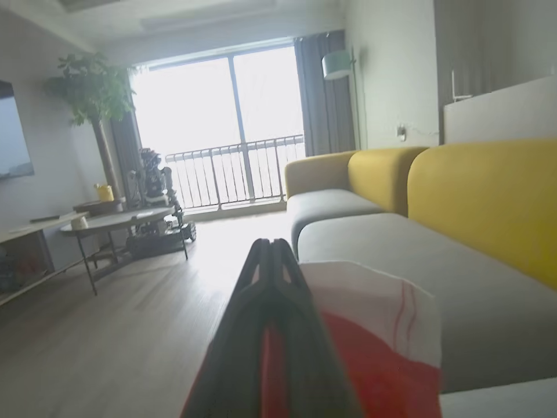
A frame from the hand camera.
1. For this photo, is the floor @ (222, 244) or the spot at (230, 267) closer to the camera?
The spot at (230, 267)
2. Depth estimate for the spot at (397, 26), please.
2.1 m
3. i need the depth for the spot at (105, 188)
2.7 m
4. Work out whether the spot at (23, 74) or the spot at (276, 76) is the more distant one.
The spot at (276, 76)
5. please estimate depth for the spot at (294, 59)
3.6 m
